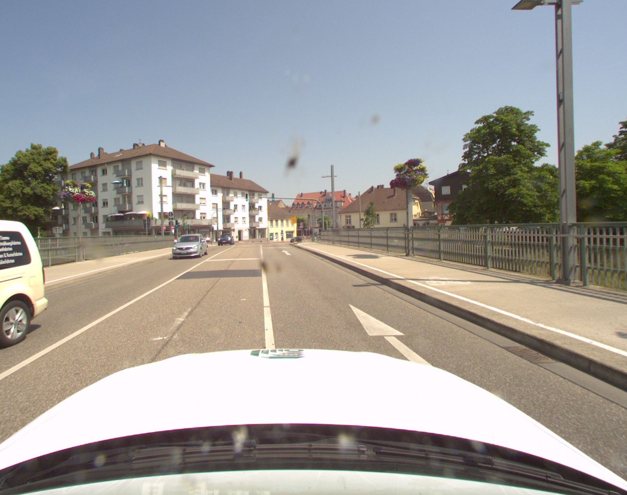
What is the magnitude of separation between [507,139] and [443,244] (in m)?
25.0

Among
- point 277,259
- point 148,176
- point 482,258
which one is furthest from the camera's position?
point 148,176

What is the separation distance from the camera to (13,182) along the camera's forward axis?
4581 centimetres

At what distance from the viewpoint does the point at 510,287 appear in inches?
297

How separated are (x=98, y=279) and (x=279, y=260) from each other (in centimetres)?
786

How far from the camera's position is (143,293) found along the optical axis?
7.91 meters

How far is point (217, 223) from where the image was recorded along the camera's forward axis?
58251mm

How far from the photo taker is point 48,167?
48.8 metres

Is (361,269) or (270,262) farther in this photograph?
(270,262)

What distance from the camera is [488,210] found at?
3217 cm

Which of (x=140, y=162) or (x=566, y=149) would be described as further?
(x=140, y=162)

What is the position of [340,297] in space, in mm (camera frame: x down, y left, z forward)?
(1056, -542, 7272)

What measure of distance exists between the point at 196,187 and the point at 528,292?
2300 inches

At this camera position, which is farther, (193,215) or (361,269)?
(193,215)

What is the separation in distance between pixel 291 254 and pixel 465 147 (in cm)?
2591

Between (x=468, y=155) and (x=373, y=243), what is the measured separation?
70.5ft

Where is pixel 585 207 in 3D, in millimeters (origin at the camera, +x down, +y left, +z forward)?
(-4387, -28384, 38401)

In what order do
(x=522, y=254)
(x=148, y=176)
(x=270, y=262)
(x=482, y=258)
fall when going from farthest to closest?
1. (x=148, y=176)
2. (x=270, y=262)
3. (x=482, y=258)
4. (x=522, y=254)

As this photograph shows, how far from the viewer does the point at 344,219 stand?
7456cm

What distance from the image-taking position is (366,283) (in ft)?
30.6

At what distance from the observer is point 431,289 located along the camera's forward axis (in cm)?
760

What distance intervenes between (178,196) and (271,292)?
52706 mm

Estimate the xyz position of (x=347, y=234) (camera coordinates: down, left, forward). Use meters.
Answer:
(-1.01, -2.43, 25.25)
